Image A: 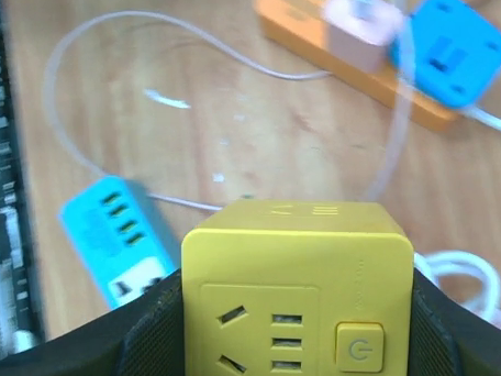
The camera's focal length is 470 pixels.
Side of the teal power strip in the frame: left.
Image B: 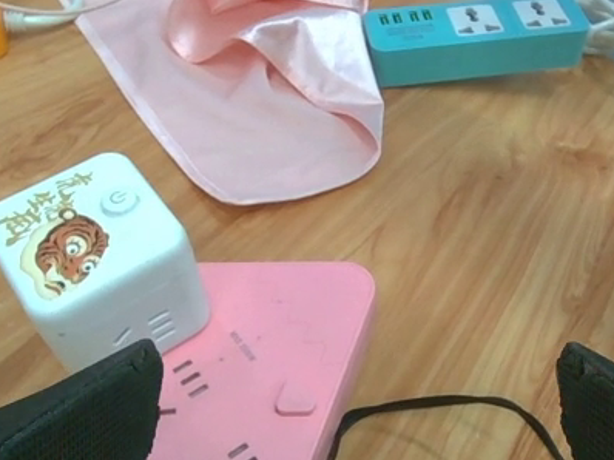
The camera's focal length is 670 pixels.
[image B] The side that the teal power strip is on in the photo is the right.
